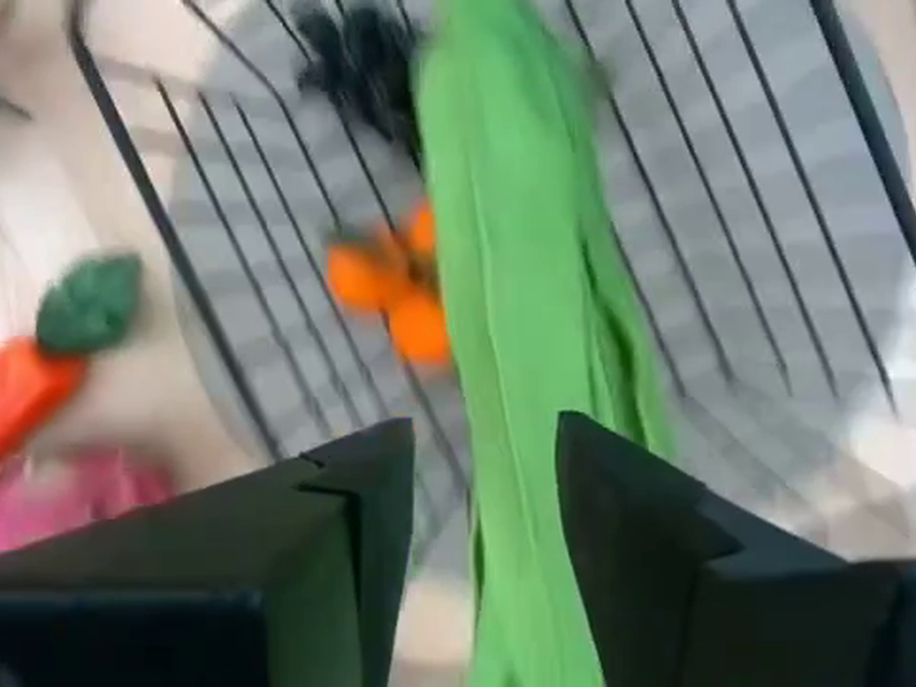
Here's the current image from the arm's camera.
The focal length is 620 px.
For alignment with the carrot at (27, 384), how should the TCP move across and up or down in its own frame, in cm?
Left by 21.6 centimetres, down by 7.6 centimetres.
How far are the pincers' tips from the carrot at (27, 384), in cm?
30.2 centimetres.
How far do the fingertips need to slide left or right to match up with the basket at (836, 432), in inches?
Right by 7.9 inches.
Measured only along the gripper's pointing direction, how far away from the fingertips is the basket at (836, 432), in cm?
18.3 centimetres.
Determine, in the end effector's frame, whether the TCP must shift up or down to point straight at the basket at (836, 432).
Down.
